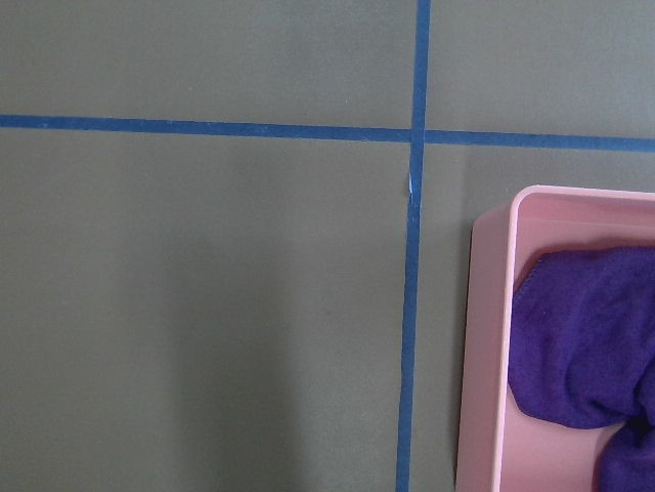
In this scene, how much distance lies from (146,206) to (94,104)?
90mm

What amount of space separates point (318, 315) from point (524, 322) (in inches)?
6.08

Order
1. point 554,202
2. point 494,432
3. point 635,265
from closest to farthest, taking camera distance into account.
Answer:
point 494,432 < point 554,202 < point 635,265

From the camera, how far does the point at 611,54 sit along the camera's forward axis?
0.36 meters

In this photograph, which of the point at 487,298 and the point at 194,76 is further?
the point at 194,76

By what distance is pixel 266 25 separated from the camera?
1.201 feet

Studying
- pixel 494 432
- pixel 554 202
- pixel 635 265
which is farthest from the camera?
pixel 635 265

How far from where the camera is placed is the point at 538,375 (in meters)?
0.35

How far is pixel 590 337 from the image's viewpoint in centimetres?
35.7

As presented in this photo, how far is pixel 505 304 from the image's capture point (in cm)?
26.7

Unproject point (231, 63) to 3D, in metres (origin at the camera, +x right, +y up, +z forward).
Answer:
(-0.075, 0.140, 0.366)

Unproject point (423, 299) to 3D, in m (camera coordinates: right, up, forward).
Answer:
(0.073, -0.043, 0.367)

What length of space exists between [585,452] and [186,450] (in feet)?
1.02

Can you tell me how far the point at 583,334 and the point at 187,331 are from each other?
11.90 inches

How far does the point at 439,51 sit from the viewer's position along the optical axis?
0.36 m

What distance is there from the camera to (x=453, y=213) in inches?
14.39

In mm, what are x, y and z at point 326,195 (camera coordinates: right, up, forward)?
(-1, 38, 366)

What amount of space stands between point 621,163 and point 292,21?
0.28 metres

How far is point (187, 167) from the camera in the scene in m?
0.37

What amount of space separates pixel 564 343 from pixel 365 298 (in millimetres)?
149

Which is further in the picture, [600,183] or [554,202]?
[600,183]

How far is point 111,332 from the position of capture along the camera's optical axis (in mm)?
369

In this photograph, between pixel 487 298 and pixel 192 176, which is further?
pixel 192 176
